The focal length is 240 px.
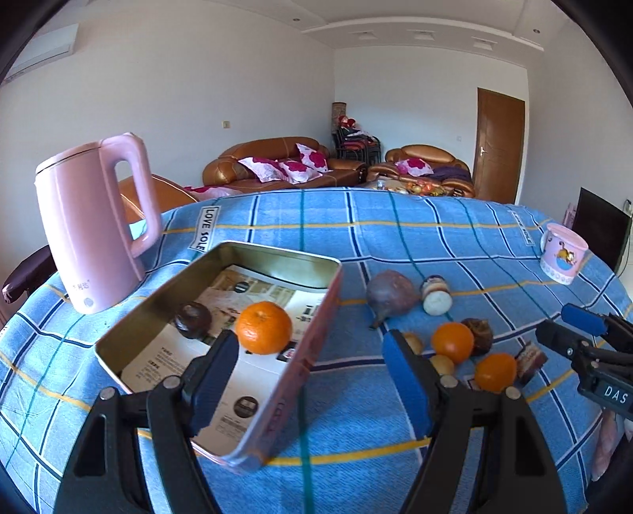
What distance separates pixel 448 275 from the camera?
28.5cm

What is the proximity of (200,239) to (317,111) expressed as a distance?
399.5 centimetres

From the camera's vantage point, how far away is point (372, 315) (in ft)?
0.759

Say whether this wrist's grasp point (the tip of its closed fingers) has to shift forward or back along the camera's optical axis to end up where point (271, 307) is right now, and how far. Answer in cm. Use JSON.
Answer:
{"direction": "forward", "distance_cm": 6.1}

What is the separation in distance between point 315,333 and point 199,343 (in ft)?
0.358

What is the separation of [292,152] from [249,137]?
58.0 centimetres

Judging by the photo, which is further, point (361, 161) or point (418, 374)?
point (361, 161)

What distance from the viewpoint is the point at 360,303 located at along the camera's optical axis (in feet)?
0.813

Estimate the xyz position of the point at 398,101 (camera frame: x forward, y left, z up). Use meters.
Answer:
(3.142, -1.504, 2.851)

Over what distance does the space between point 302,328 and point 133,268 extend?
0.254 m

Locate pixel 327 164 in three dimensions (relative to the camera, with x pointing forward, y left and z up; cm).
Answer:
(314.6, -24.6, 148.3)

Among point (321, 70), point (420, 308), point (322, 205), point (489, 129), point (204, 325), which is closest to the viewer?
point (204, 325)

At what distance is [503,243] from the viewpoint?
346 millimetres

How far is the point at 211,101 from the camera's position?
6.356 feet

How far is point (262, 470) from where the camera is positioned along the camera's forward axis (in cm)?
11.1

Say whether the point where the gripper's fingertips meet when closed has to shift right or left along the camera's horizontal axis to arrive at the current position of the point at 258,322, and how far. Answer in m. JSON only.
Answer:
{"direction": "left", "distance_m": 0.039}

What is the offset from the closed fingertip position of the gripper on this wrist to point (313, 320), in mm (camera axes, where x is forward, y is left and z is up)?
(36, -3, 0)

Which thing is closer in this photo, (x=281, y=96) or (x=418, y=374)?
(x=418, y=374)

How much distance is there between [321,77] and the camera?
124.46 inches

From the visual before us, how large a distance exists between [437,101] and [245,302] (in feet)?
14.328

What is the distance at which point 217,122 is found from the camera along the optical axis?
83.04 inches

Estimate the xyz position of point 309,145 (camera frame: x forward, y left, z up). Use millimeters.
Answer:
(3076, -3, 1757)

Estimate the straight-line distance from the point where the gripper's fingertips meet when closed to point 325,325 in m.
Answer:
0.070

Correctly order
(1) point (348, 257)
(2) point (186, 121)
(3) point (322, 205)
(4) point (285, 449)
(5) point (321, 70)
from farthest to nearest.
(5) point (321, 70) → (2) point (186, 121) → (3) point (322, 205) → (1) point (348, 257) → (4) point (285, 449)

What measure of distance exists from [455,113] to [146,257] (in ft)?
14.380

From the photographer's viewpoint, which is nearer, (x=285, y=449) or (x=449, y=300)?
(x=285, y=449)

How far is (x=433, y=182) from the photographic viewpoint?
259.2 centimetres
